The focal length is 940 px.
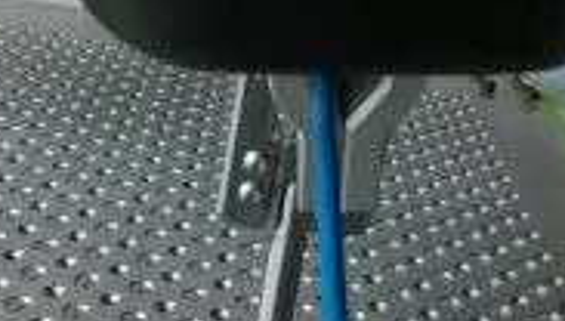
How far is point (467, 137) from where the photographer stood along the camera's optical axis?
1.813 ft

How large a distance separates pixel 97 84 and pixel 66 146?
8.6 cm

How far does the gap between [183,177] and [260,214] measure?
25.6 cm

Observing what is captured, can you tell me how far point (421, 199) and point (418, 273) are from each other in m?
0.074

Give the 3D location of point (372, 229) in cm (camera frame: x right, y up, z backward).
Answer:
(4.1, -3.2, -42.7)

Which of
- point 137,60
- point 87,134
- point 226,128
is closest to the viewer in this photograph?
point 87,134

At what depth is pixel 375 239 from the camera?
41.8cm

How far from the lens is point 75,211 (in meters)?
0.398

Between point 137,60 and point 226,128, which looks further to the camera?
point 137,60

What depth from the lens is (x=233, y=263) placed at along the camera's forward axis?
14.89 inches

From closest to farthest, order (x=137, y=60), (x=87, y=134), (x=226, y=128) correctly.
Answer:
(x=87, y=134), (x=226, y=128), (x=137, y=60)

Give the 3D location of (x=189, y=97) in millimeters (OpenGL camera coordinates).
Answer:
(-53, 36, -538)

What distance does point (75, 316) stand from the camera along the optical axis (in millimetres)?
331

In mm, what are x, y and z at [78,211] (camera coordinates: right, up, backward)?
(-87, -22, -399)

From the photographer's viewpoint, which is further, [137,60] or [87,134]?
[137,60]

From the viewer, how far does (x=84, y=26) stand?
62.1cm

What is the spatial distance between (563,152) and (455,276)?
191 mm

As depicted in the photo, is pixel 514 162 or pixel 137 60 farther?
pixel 137 60

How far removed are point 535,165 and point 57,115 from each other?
26.4cm

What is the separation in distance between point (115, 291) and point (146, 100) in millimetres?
194

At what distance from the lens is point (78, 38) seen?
59.9cm

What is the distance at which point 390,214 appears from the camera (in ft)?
1.449

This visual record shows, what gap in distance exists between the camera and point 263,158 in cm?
18.3
